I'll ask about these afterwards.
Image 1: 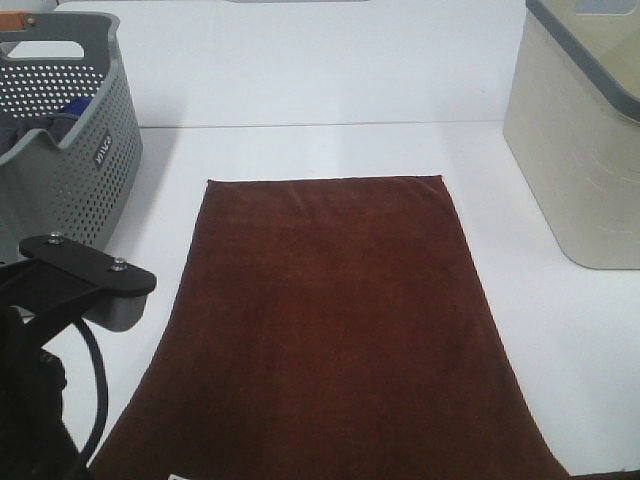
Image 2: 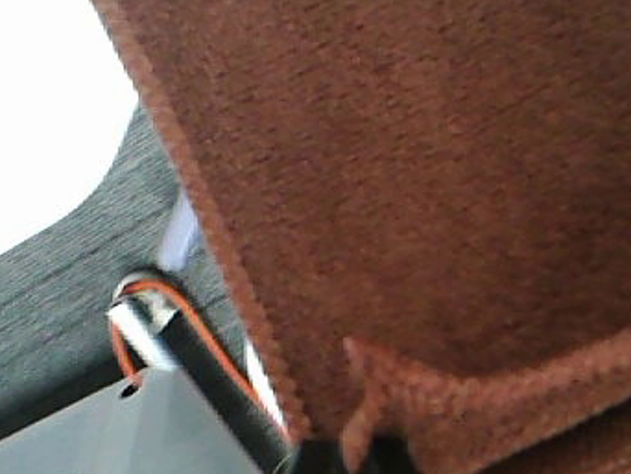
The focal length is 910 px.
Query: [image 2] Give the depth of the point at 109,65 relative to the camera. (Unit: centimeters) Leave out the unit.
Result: 23.4
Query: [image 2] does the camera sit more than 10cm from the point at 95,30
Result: Yes
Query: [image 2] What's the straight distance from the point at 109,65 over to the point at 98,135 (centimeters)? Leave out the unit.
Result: 1.9
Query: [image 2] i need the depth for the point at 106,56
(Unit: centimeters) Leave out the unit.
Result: 23.3
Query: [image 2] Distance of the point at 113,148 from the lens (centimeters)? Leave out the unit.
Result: 24.2
